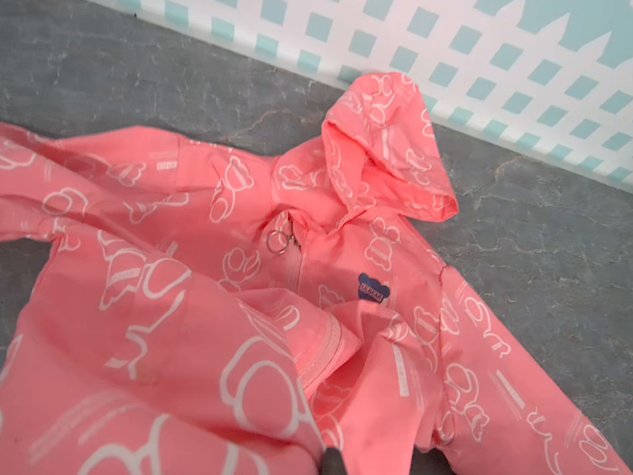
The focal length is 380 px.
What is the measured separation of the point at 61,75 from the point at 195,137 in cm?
14.9

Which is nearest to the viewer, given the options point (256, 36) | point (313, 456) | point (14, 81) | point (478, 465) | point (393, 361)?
point (313, 456)

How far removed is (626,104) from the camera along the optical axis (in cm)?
55.8

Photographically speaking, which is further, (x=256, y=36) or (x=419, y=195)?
(x=256, y=36)

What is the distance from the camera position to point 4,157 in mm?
286

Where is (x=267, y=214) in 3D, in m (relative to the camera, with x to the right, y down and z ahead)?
(-0.050, -0.022, 0.391)

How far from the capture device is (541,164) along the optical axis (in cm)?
58.7

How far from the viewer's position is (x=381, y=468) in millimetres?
221

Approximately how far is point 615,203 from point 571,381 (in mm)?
315

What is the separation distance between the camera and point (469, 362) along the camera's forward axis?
36.4cm

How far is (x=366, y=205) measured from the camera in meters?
0.401

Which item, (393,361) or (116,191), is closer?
(393,361)

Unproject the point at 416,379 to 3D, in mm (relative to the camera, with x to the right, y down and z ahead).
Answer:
(67, 90, 257)

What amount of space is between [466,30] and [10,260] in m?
0.542

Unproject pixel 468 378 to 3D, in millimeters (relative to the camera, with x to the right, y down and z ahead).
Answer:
(141, 123, 356)

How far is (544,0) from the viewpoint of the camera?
18.13 inches

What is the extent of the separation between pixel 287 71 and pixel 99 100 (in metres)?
0.228

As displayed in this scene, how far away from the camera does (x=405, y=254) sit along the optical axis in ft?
1.349

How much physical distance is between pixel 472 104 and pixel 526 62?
80 mm

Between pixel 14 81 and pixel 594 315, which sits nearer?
pixel 14 81

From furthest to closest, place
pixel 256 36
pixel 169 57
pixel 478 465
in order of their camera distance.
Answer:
1. pixel 256 36
2. pixel 169 57
3. pixel 478 465

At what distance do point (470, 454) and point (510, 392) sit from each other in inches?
2.67

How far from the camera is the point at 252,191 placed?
385mm
